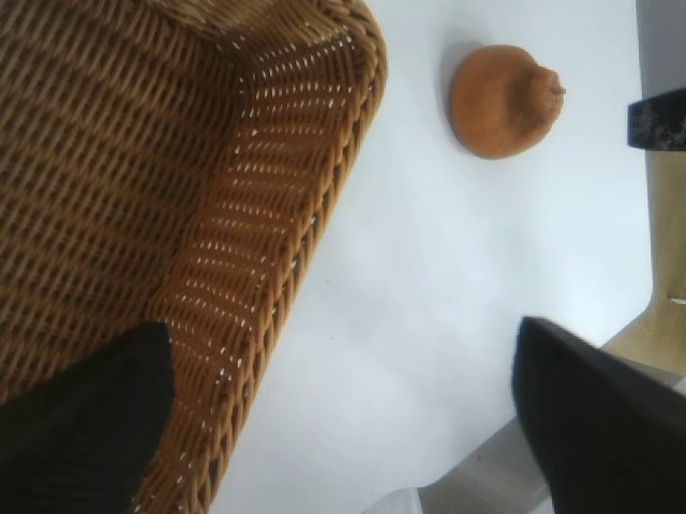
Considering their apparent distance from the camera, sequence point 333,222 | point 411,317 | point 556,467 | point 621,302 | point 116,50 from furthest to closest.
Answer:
point 621,302 > point 411,317 > point 333,222 > point 116,50 > point 556,467

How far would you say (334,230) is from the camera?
38.0 centimetres

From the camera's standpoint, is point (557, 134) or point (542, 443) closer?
point (542, 443)

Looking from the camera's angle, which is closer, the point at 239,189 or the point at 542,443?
the point at 542,443

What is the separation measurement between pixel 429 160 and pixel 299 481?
0.255 meters

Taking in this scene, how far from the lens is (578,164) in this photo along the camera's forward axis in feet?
1.790

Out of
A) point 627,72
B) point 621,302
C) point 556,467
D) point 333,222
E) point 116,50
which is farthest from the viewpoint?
point 621,302

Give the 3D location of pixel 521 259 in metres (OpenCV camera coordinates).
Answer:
(0.161, 0.016, 0.522)

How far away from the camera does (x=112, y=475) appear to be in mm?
96

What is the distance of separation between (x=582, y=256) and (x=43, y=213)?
1.670 feet

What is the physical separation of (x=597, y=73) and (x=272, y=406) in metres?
0.425

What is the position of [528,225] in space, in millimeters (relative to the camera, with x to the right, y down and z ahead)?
(167, -16, 518)

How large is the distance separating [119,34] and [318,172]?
12.5 centimetres

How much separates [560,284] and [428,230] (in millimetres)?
214

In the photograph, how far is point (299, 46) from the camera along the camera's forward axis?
0.264 m

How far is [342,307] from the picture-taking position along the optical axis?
0.398 meters

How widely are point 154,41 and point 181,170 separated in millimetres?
66

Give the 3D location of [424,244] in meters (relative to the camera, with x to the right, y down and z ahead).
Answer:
(0.059, 0.002, 0.437)

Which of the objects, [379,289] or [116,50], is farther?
[379,289]

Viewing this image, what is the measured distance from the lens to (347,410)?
42.2 centimetres

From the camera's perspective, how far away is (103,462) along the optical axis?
92mm

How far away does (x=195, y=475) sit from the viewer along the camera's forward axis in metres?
0.224

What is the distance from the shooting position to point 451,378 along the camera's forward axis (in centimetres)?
49.5
